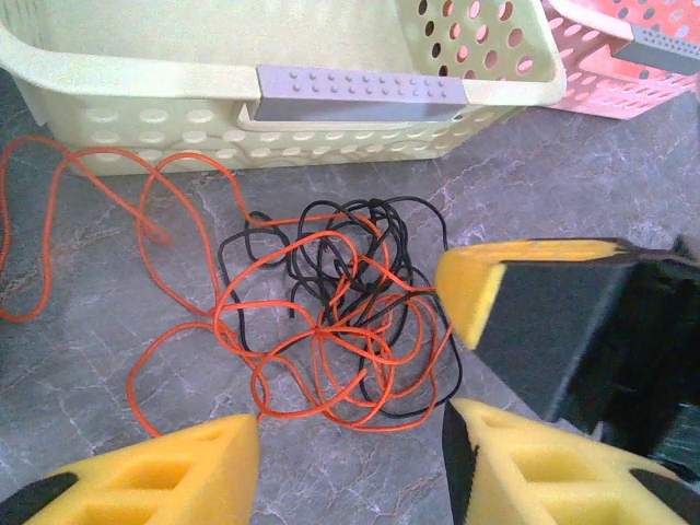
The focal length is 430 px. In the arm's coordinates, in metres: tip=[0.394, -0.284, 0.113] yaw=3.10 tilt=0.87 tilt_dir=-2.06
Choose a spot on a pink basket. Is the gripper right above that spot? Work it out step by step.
Pink basket: at (602, 38)
Where the gripper would land: (245, 413)
Error right in the picture: about 0.158 m
Error up in the picture: about 0.188 m
Picture right, in the arm's axes = (cos(yaw), sin(yaw)) = (cos(3.10), sin(3.10)) = (-0.999, 0.042)
Picture up, in the arm's axes = (-sin(yaw), cos(yaw)) = (-0.042, -0.999)
Move = error right * picture right + error up * picture up = 0.158 * (-0.999, 0.042) + 0.188 * (-0.042, -0.999) = (-0.166, -0.181) m
Goal = tip + move = (0.394, -0.284) + (-0.166, -0.181) = (0.228, -0.465) m
Length of the move = sqrt((-0.166)^2 + (-0.181)^2) = 0.246 m
Lined up (within 0.02 m)? 0.246 >= 0.02, so no
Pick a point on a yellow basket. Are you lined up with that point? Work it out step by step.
Yellow basket: at (156, 79)
Where the gripper would land: (245, 413)
Error right in the picture: about -0.049 m
Error up in the picture: about 0.084 m
Picture right, in the arm's axes = (cos(yaw), sin(yaw)) = (cos(3.10), sin(3.10)) = (-0.999, 0.042)
Picture up, in the arm's axes = (-sin(yaw), cos(yaw)) = (-0.042, -0.999)
Move = error right * picture right + error up * picture up = -0.049 * (-0.999, 0.042) + 0.084 * (-0.042, -0.999) = (0.045, -0.086) m
Goal = tip + move = (0.394, -0.284) + (0.045, -0.086) = (0.439, -0.370) m
Length of the move = sqrt(0.045^2 + (-0.086)^2) = 0.097 m
Lined up (within 0.02 m)? 0.097 >= 0.02, so no
